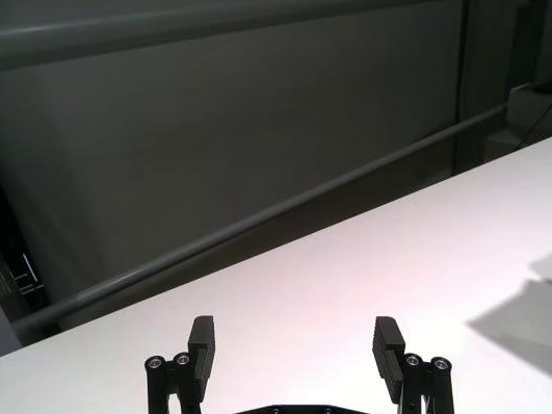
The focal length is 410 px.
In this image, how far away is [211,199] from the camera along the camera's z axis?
0.92m

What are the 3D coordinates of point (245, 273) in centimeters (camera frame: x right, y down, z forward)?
(-3.0, 6.5, 40.1)

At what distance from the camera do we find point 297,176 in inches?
41.96

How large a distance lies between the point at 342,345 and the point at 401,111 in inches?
42.41

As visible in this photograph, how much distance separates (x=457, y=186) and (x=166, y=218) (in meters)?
0.58

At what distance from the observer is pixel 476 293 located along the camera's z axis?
33.9 cm

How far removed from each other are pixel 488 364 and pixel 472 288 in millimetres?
85

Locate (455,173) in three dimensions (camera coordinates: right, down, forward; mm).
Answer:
(699, -131, 1586)

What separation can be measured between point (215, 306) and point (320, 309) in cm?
9.3

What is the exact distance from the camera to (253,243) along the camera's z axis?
104.4 cm

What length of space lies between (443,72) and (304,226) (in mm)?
690

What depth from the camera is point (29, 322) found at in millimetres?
555

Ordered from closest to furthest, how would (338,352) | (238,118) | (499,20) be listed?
1. (338,352)
2. (238,118)
3. (499,20)

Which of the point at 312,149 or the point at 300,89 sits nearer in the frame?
the point at 300,89

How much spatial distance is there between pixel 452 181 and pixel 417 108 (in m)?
0.83

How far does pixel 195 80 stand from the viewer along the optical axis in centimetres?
81.4

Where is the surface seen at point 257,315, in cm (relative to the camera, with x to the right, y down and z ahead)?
(-1.6, 9.3, 34.4)

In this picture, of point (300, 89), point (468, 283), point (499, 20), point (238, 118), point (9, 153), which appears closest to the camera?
point (468, 283)

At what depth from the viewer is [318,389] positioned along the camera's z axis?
0.888 feet

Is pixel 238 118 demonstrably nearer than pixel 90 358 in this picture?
No

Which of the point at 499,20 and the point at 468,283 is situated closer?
the point at 468,283

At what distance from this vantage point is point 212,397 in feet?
0.90

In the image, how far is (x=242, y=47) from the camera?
85.5 centimetres
